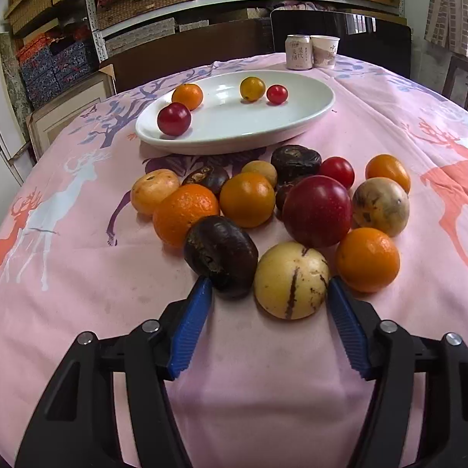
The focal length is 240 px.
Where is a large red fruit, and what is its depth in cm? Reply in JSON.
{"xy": [316, 210], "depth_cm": 11.4}
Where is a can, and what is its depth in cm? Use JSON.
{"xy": [299, 51], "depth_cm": 44.3}
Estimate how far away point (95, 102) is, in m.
0.872
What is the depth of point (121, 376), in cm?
9.3
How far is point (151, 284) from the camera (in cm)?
13.8
